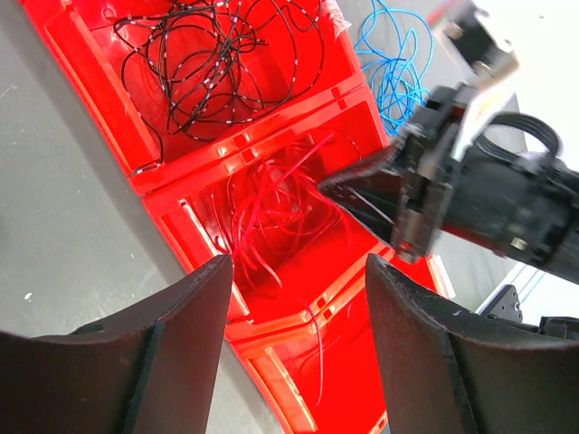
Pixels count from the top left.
### From the camera, how far is point column 314, row 344?
A: 8.9 cm B: 17.3 cm C: 33.6 cm D: 4.6 cm
C: 33.6 cm

### How far off is point column 143, row 271 from whoever took this picture?
A: 72.0 cm B: 42.7 cm C: 15.0 cm D: 25.3 cm
D: 25.3 cm

### Does point column 393, row 157 fall at a range of less than 10 cm from the camera?
A: Yes B: No
B: No

### Does point column 251, row 15 lie beyond 21 cm of the camera?
A: Yes B: No
A: Yes

### Say the depth of point column 497, row 53.
A: 10.3 cm B: 14.7 cm C: 7.2 cm D: 20.9 cm
B: 14.7 cm

### distance camera point column 398, row 156
A: 41.4 cm B: 20.3 cm
B: 20.3 cm

